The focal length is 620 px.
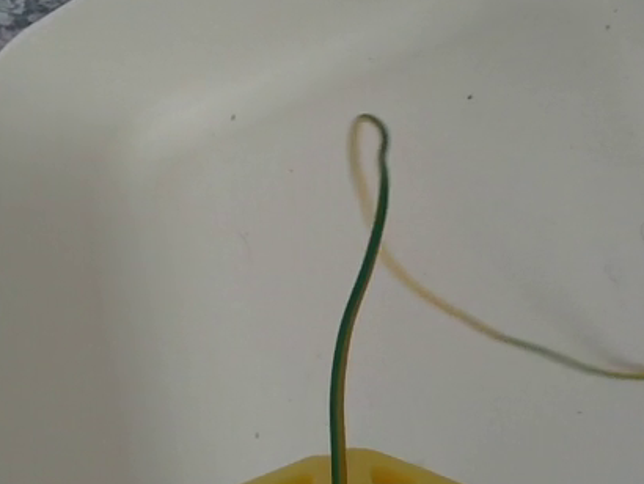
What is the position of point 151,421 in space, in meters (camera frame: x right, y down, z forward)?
(-0.071, 0.075, 0.255)

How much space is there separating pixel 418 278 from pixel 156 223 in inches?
4.79

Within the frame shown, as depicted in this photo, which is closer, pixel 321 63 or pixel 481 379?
pixel 481 379

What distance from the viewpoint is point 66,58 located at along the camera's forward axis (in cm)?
22.5

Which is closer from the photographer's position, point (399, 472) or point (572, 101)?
point (399, 472)

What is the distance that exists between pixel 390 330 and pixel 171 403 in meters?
0.100

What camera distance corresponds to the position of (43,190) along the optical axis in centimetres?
24.5

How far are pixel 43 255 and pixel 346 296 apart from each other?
120mm

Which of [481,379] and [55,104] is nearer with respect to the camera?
[481,379]

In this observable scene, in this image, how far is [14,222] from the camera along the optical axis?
9.22 inches

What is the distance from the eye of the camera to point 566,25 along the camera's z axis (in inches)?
8.49

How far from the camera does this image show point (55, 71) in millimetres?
227

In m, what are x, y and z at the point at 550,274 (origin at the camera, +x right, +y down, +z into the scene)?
(0.077, 0.011, 0.205)

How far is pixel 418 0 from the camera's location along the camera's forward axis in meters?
0.226

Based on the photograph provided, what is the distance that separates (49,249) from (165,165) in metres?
0.061

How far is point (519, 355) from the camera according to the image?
8.08 inches

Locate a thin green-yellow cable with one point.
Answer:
(355, 297)

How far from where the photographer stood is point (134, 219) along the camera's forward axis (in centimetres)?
27.4
